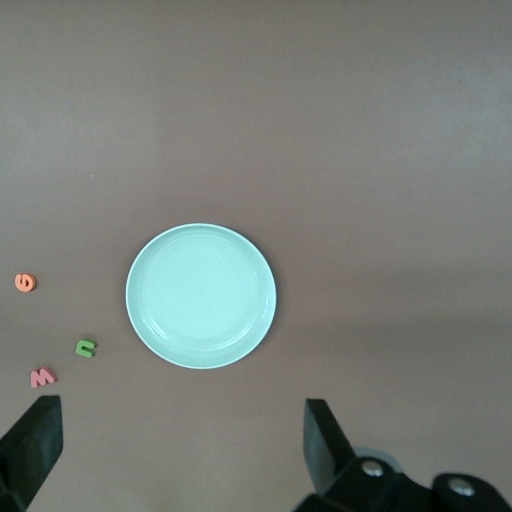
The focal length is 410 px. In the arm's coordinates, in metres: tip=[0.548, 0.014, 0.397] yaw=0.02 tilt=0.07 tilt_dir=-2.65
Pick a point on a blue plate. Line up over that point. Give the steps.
Blue plate: at (201, 287)
Where the gripper would land: (222, 258)
Offset right in the picture: about -0.029 m
Offset up in the picture: about -0.040 m
Picture right, in the arm's axes = (cos(yaw), sin(yaw)) = (cos(0.02), sin(0.02)) = (1.000, 0.020)
Picture up, in the arm's axes = (-sin(yaw), cos(yaw)) = (-0.020, 1.000)
Move = offset right * picture right + offset up * picture up = -0.029 * (1.000, 0.020) + (-0.040) * (-0.020, 1.000) = (-0.028, -0.041) m
Goal = tip + move = (0.548, 0.014) + (-0.028, -0.041) = (0.520, -0.027) m
Length of the move = sqrt((-0.028)^2 + (-0.041)^2) = 0.050 m
Already lined up (within 0.02 m)? 0.050 >= 0.02, so no
